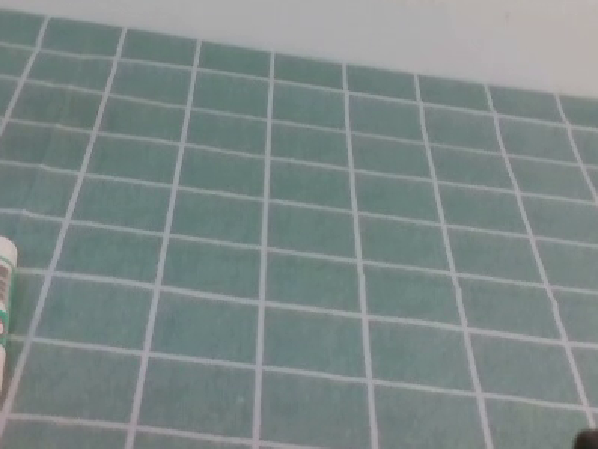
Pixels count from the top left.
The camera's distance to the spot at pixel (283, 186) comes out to 469mm.
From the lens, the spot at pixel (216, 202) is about 448mm away.
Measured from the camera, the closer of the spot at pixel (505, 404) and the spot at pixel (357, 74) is the spot at pixel (505, 404).
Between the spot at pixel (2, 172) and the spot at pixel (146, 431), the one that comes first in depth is the spot at pixel (146, 431).
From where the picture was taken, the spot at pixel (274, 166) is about 482mm away.
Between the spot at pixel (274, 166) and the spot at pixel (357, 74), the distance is 121mm.
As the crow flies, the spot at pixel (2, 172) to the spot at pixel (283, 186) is 139mm.
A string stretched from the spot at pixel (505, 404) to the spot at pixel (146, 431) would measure 150mm.
